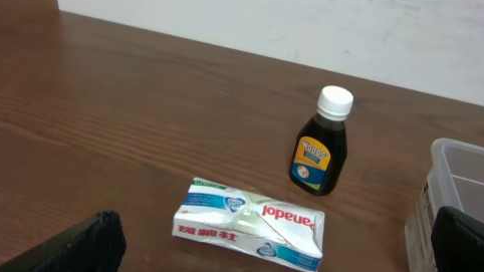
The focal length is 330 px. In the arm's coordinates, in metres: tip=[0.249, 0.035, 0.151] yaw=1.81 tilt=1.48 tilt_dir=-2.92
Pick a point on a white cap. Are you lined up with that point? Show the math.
White cap: at (335, 103)
Spot straight below the gripper: below the picture
Error right in the picture ≈ 0.069 m
Error up in the picture ≈ 0.186 m
Picture right, in the arm's axes = (cos(yaw), sin(yaw)) = (cos(1.81), sin(1.81)) = (-0.237, 0.972)
Picture up, in the arm's axes = (-sin(yaw), cos(yaw)) = (-0.972, -0.237)
Move = error right · picture right + error up · picture up = 0.069 · (-0.237, 0.972) + 0.186 · (-0.972, -0.237) = (-0.197, 0.023) m
Target = tip + move = (0.249, 0.035) + (-0.197, 0.023) = (0.052, 0.058) m
Distance to move = √((-0.197)² + 0.023²) = 0.198 m
Lined up (within 0.02 m)? 0.198 ≥ 0.02, so no
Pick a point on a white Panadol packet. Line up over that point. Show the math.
White Panadol packet: at (251, 224)
Spot straight below the gripper: below the picture
Error right in the picture ≈ 0.009 m
Error up in the picture ≈ 0.109 m
Picture right, in the arm's axes = (cos(yaw), sin(yaw)) = (cos(1.81), sin(1.81)) = (-0.237, 0.972)
Picture up, in the arm's axes = (-sin(yaw), cos(yaw)) = (-0.972, -0.237)
Move = error right · picture right + error up · picture up = 0.009 · (-0.237, 0.972) + 0.109 · (-0.972, -0.237) = (-0.108, -0.017) m
Target = tip + move = (0.249, 0.035) + (-0.108, -0.017) = (0.141, 0.018) m
Distance to move = √((-0.108)² + (-0.017)²) = 0.109 m
Already lined up (within 0.02 m)? 0.109 ≥ 0.02, so no
